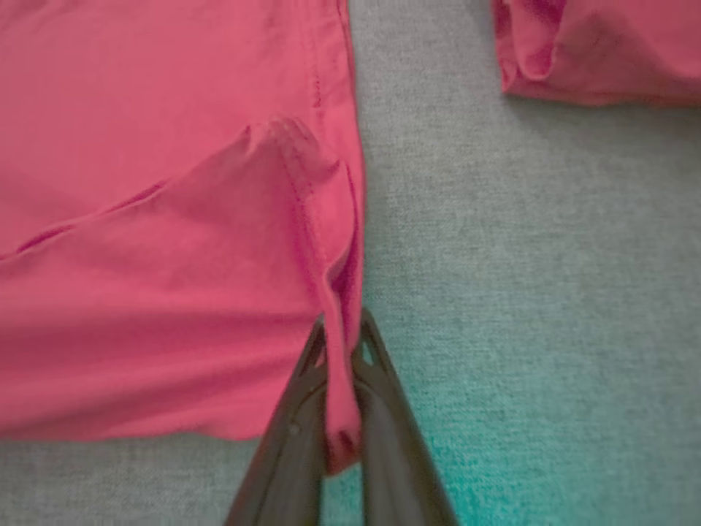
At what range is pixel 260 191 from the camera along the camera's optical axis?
0.11 meters

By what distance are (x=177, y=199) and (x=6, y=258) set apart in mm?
63

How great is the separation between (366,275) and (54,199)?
116mm

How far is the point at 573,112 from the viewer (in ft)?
0.44

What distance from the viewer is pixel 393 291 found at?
0.11m

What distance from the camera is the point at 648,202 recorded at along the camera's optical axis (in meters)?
0.12

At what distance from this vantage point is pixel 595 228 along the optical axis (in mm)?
116

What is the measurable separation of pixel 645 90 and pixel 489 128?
48 mm

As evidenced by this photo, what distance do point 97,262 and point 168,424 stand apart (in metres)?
0.06

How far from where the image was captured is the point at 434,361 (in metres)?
0.10

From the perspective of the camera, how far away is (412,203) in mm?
121

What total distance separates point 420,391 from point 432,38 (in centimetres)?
13.8

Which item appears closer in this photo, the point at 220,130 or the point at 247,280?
the point at 247,280

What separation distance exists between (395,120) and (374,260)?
2.15 inches

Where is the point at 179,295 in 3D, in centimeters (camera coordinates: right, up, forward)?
(-5.1, -1.0, 10.5)

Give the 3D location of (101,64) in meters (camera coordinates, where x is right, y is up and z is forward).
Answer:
(-0.106, 0.085, 0.154)

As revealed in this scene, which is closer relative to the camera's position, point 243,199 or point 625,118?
point 243,199

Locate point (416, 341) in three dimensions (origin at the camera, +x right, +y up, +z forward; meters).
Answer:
(0.019, -0.023, 0.105)

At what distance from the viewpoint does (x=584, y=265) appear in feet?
0.36

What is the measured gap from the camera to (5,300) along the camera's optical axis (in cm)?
10.5
